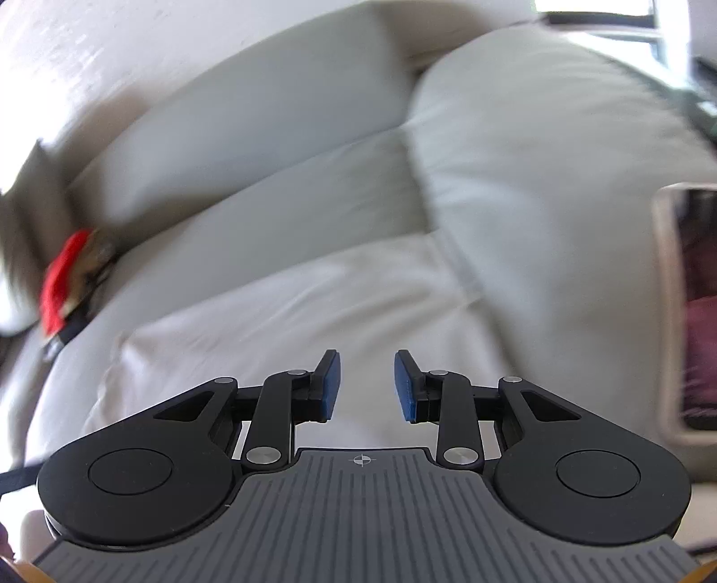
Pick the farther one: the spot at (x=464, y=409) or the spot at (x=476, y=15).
spot at (x=476, y=15)
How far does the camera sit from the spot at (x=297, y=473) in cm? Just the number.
5.2
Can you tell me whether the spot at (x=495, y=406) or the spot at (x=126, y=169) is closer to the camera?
spot at (x=495, y=406)
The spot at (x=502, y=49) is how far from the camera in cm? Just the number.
30.6
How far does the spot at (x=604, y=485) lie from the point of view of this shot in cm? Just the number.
4.1
